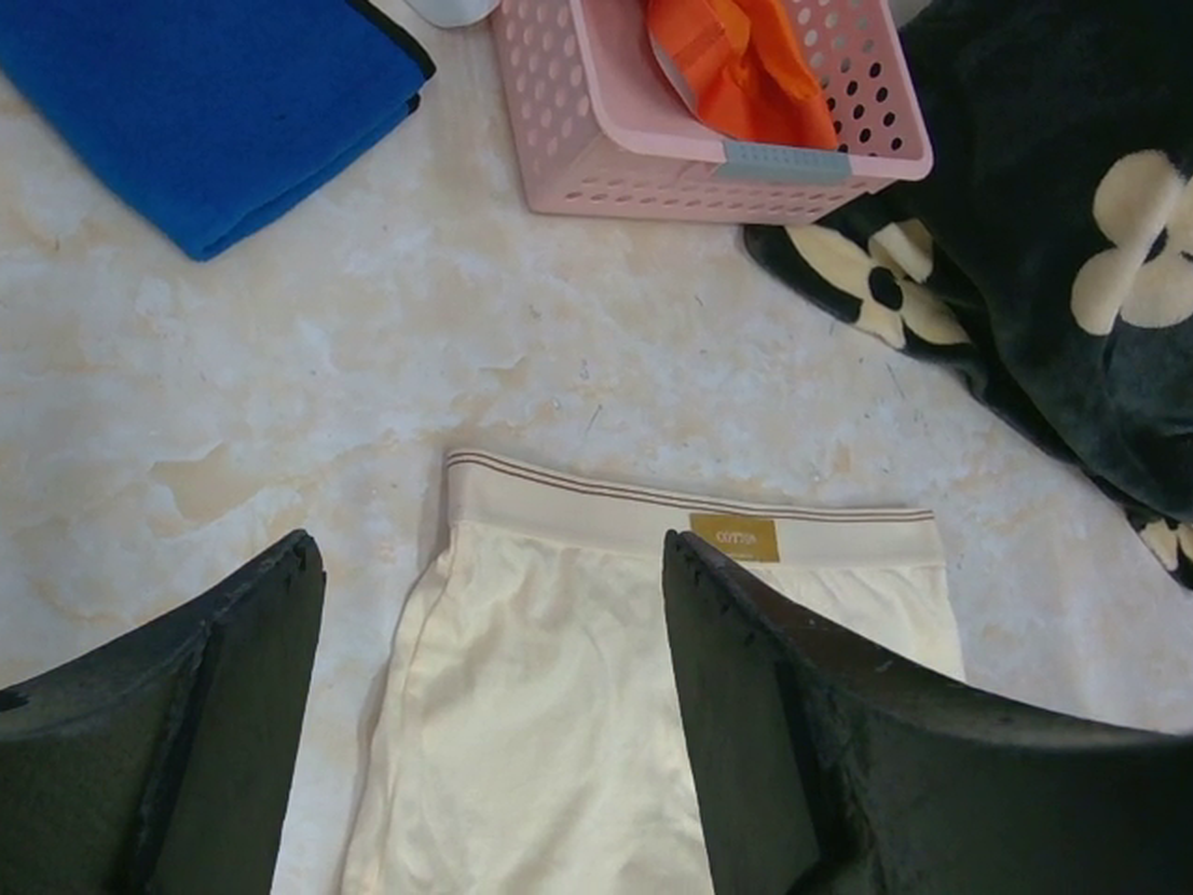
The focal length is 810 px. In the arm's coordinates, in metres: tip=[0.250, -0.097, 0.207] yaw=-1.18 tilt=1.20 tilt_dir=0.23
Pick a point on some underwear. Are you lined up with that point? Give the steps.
Underwear: at (530, 797)
Going straight down, the gripper lands at: (303, 625)
Gap right in the image ≈ 0.100 m
Gap up in the image ≈ -0.067 m
Image right, in the arm's axes = (cos(yaw), sin(yaw)) = (cos(-1.18), sin(-1.18)) = (0.381, -0.925)
Image up, in the arm's axes = (-sin(yaw), cos(yaw)) = (0.925, 0.381)
Move = gap right · image right + gap up · image up = 0.100 · (0.381, -0.925) + (-0.067) · (0.925, 0.381) = (-0.024, -0.118) m
New position = tip + move = (0.250, -0.097) + (-0.024, -0.118) = (0.226, -0.215) m
Length of the move = √((-0.024)² + (-0.118)²) = 0.120 m
Lined up (within 0.02 m)? 0.120 ≥ 0.02, so no
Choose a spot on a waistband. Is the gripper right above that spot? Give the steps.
Waistband: at (526, 498)
Going straight down, the gripper lands at: (303, 625)
Gap right in the image ≈ 0.095 m
Gap up in the image ≈ 0.060 m
Image right, in the arm's axes = (cos(yaw), sin(yaw)) = (cos(-1.18), sin(-1.18)) = (0.381, -0.925)
Image up, in the arm's axes = (-sin(yaw), cos(yaw)) = (0.925, 0.381)
Move = gap right · image right + gap up · image up = 0.095 · (0.381, -0.925) + 0.060 · (0.925, 0.381) = (0.092, -0.065) m
New position = tip + move = (0.250, -0.097) + (0.092, -0.065) = (0.342, -0.162) m
Length of the move = √(0.092² + (-0.065)²) = 0.113 m
Lined up (within 0.02 m)? 0.113 ≥ 0.02, so no
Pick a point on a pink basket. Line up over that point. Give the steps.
Pink basket: at (619, 157)
Going straight down, the gripper lands at: (303, 625)
Gap right in the image ≈ 0.108 m
Gap up in the image ≈ 0.198 m
Image right, in the arm's axes = (cos(yaw), sin(yaw)) = (cos(-1.18), sin(-1.18)) = (0.381, -0.925)
Image up, in the arm's axes = (-sin(yaw), cos(yaw)) = (0.925, 0.381)
Move = gap right · image right + gap up · image up = 0.108 · (0.381, -0.925) + 0.198 · (0.925, 0.381) = (0.224, -0.024) m
New position = tip + move = (0.250, -0.097) + (0.224, -0.024) = (0.474, -0.121) m
Length of the move = √(0.224² + (-0.024)²) = 0.225 m
Lined up already (within 0.02 m)? 0.225 ≥ 0.02, so no
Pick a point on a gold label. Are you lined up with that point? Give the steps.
Gold label: at (750, 539)
Going straight down, the gripper lands at: (303, 625)
Gap right in the image ≈ 0.226 m
Gap up in the image ≈ 0.052 m
Image right, in the arm's axes = (cos(yaw), sin(yaw)) = (cos(-1.18), sin(-1.18)) = (0.381, -0.925)
Image up, in the arm's axes = (-sin(yaw), cos(yaw)) = (0.925, 0.381)
Move = gap right · image right + gap up · image up = 0.226 · (0.381, -0.925) + 0.052 · (0.925, 0.381) = (0.134, -0.189) m
New position = tip + move = (0.250, -0.097) + (0.134, -0.189) = (0.384, -0.286) m
Length of the move = √(0.134² + (-0.189)²) = 0.232 m
Lined up (within 0.02 m)? 0.232 ≥ 0.02, so no
